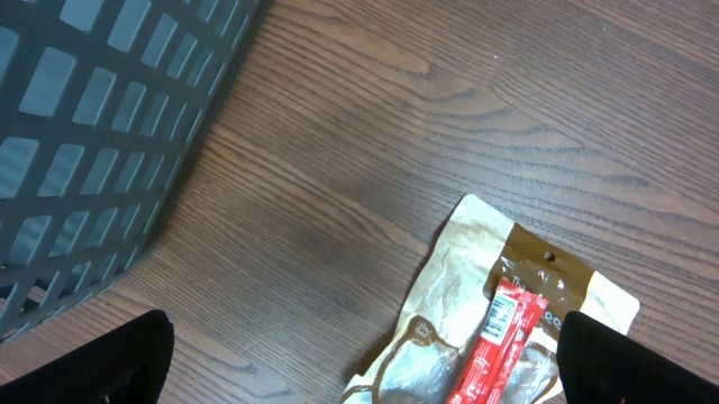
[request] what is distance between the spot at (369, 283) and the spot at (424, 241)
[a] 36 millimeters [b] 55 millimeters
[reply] b
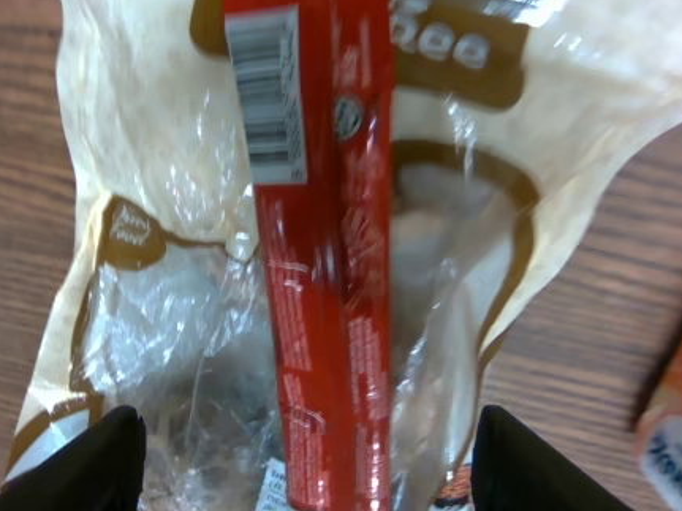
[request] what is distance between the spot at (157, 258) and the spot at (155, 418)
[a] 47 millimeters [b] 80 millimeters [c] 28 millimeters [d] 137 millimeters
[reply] a
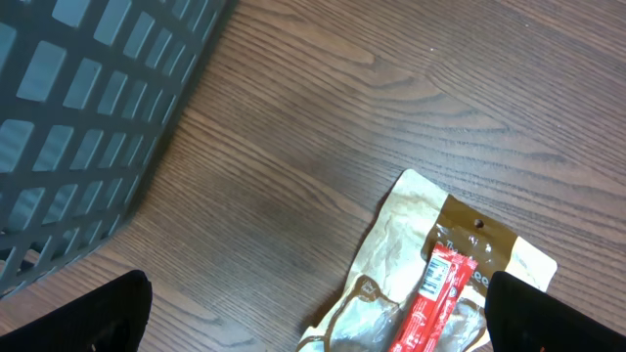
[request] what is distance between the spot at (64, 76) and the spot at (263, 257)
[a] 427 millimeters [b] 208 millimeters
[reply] b
